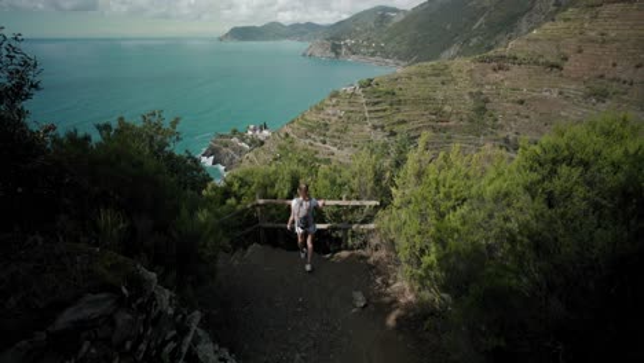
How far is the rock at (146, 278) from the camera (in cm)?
257.3
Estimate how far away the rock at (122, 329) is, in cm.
221.3
